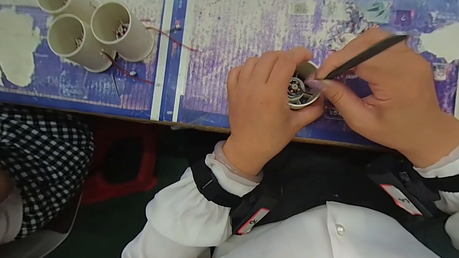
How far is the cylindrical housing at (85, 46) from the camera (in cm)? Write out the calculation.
Edge pixels: (49, 26), (114, 58)
Actual size ≈ 9.3 cm
Size in pixels = √((114 - 49)² + (58 - 26)²) = 72 px
Focal length ≈ 200 px
Depth = focal length · actual size / size in pixels = 200 · 9.3 / 72 = 25.8 cm
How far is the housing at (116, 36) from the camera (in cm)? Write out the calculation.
Edge pixels: (96, 9), (147, 56)
Actual size ≈ 9.0 cm
Size in pixels = √((147 - 96)² + (56 - 9)²) = 69 px
Depth = focal length · actual size / size in pixels = 200 · 9.0 / 69 = 26.1 cm
